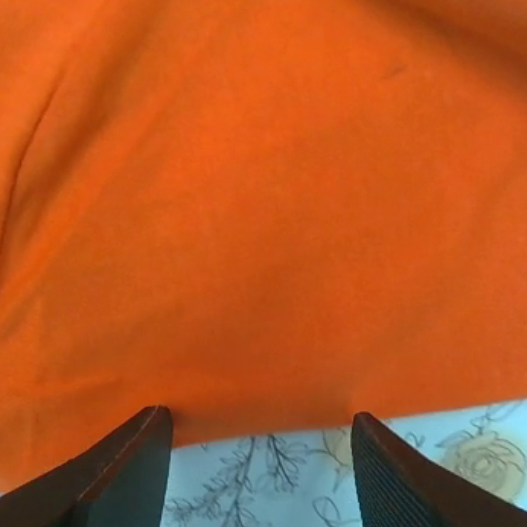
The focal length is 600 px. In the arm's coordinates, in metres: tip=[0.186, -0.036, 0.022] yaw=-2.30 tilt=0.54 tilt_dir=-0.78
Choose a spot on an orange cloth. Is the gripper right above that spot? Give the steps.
Orange cloth: pixel (252, 206)
Going straight down, the gripper lands at: (256, 405)
Error right in the image ≈ -0.001 m
Error up in the image ≈ 0.052 m
Image right, in the arm's axes = (cos(yaw), sin(yaw)) = (cos(-2.30), sin(-2.30)) = (-0.666, -0.746)
Image up, in the arm's axes = (-sin(yaw), cos(yaw)) = (0.746, -0.666)
Move = error right × image right + error up × image up = -0.001 × (-0.666, -0.746) + 0.052 × (0.746, -0.666) = (0.039, -0.034) m
New position = tip + move = (0.186, -0.036) + (0.039, -0.034) = (0.225, -0.070) m
Length of the move = √(0.039² + (-0.034)²) = 0.052 m
Lined up (within 0.02 m)? 0.052 ≥ 0.02, so no
